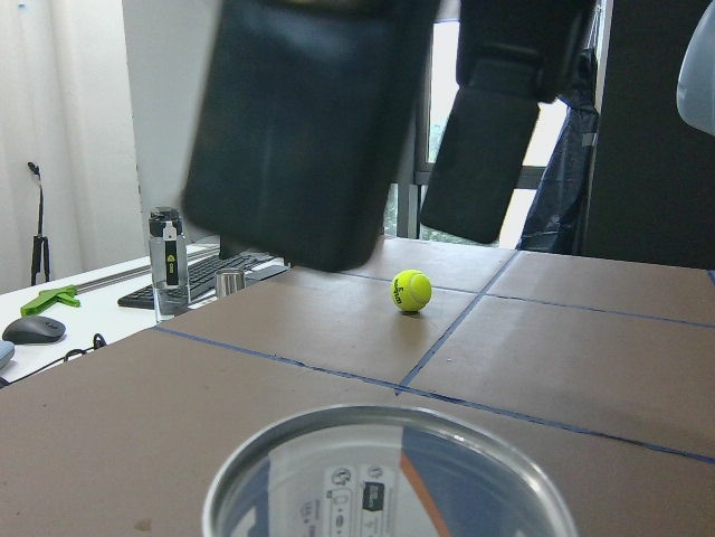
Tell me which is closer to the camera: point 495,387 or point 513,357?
point 495,387

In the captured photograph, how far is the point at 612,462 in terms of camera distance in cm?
46.6

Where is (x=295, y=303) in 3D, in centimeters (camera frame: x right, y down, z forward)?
(-10.6, 5.5, 88.3)

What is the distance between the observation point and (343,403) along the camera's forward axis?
56.5cm

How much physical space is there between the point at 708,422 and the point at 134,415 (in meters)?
0.591

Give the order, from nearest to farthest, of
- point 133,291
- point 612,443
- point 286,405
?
point 612,443
point 286,405
point 133,291

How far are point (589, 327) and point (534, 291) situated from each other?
18.4cm

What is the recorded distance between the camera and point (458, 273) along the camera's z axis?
3.560 feet

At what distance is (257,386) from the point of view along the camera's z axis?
1.967ft

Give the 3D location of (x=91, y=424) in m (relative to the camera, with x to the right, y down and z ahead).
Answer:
(-0.266, 0.153, 0.518)

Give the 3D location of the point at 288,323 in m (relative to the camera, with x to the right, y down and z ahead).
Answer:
(-0.106, 0.080, 0.795)

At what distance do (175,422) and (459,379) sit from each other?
320 mm

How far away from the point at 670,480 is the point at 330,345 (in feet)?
1.371

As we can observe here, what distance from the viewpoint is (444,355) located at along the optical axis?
687mm

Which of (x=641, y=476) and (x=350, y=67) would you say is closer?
(x=350, y=67)

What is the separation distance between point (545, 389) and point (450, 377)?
0.108m

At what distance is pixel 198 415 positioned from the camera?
53.6 cm

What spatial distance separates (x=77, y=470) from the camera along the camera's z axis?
44.8 cm

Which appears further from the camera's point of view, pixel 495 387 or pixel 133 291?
pixel 133 291

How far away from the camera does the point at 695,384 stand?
61.4 centimetres

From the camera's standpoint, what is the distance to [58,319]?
1.069 m

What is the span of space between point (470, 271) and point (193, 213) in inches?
40.02

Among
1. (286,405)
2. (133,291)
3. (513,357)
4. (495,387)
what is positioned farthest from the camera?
(133,291)
